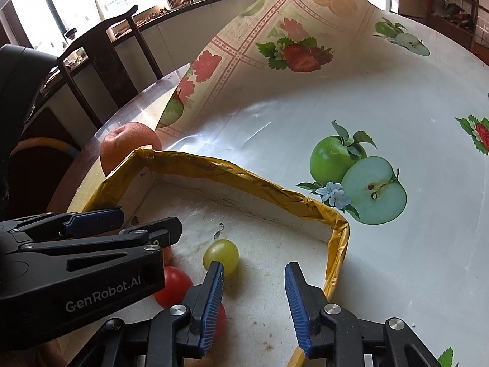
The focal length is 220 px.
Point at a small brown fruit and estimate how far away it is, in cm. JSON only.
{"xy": [199, 366], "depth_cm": 10.7}
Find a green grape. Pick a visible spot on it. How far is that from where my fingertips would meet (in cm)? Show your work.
Where the fingertips would meet: at (254, 271), depth ≈ 12.9 cm
Green grape: at (221, 255), depth ≈ 14.1 cm
Ahead = object depth − fingertip depth = 14.1 − 12.9 = 1.2 cm
Right of the fingertips ≈ -2.2 cm
Down from the fingertips ≈ -0.7 cm
Straight-line distance = √(ahead² + right² + down²) = √(1.2² + (-2.2)² + (-0.7)²) = 2.6 cm
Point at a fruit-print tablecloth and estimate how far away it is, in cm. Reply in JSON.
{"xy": [426, 126], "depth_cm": 15.6}
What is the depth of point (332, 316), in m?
0.071
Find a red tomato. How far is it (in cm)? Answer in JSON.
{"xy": [172, 286], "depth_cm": 13.2}
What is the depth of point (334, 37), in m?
0.213
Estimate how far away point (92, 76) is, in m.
0.635
